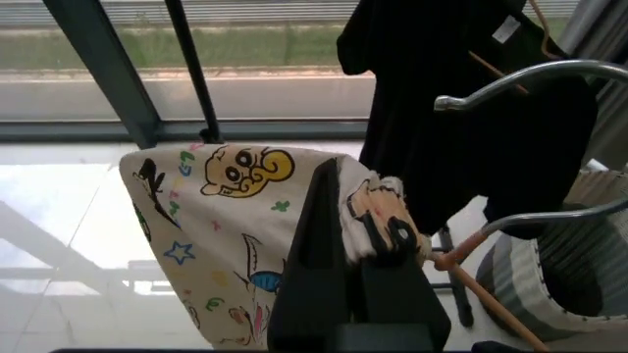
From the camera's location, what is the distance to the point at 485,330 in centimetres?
108.9

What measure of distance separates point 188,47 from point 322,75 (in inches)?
39.98

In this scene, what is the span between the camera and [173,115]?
164.2cm

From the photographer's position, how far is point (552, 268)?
117.9 cm

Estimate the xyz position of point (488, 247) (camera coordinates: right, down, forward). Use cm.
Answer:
(68.0, 26.7, 123.4)

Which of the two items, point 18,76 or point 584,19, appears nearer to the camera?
point 584,19

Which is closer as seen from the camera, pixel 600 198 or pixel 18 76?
pixel 600 198

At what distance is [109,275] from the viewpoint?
3.993ft

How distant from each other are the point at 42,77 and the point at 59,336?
1.122 metres

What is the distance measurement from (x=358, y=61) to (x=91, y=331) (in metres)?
1.229

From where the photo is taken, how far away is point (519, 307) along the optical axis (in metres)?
0.889

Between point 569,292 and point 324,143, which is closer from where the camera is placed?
point 569,292

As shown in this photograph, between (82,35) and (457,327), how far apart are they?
65.86 inches

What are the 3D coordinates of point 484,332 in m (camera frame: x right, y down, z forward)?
(0.585, 0.526, 1.085)

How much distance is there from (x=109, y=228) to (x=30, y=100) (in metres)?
0.818

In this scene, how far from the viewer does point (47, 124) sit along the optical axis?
164.2cm

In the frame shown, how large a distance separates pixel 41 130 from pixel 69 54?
0.504m

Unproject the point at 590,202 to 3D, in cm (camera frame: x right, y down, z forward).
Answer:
(87.8, 7.6, 100.8)

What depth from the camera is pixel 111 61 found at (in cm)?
126.2

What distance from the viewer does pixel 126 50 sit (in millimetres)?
1367

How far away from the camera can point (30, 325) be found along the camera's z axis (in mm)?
1113
